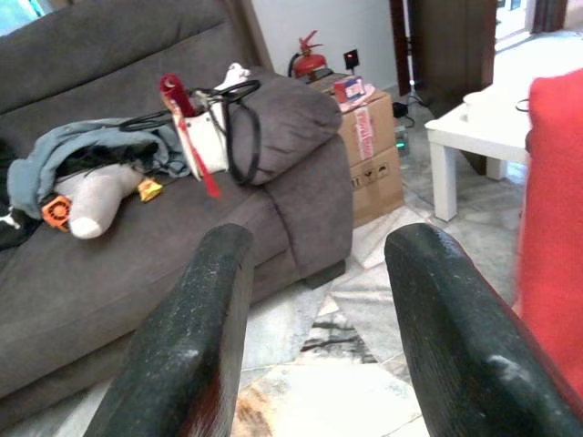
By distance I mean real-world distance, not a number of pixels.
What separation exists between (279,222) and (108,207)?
38.7 cm

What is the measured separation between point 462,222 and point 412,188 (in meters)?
0.26

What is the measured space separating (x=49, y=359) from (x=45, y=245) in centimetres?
26.9

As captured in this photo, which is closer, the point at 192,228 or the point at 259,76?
the point at 192,228

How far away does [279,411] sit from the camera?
2.840 feet

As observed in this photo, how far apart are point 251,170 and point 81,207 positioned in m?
0.37

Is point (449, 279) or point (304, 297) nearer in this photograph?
point (449, 279)

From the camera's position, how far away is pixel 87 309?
82.8 cm

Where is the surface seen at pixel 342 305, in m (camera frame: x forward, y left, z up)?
(1.049, -0.138, -0.253)

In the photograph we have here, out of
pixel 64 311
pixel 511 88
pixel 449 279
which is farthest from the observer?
pixel 511 88

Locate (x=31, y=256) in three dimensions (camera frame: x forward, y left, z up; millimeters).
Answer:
(898, 641, -97)

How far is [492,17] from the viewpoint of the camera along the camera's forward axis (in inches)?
40.79

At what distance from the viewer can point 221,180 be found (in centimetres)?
92.3

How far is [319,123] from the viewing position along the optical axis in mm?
819

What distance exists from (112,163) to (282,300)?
0.60 metres

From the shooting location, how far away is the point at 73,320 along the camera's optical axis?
827 mm

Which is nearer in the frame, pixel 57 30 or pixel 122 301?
pixel 122 301

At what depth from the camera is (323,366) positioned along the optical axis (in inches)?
36.21

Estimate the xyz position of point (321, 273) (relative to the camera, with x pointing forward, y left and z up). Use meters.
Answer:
(1.097, -0.079, -0.170)

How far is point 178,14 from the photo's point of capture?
3.724 ft

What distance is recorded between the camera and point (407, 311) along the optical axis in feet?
0.29

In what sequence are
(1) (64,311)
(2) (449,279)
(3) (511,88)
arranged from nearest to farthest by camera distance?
(2) (449,279)
(1) (64,311)
(3) (511,88)

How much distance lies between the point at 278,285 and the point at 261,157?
0.39 meters
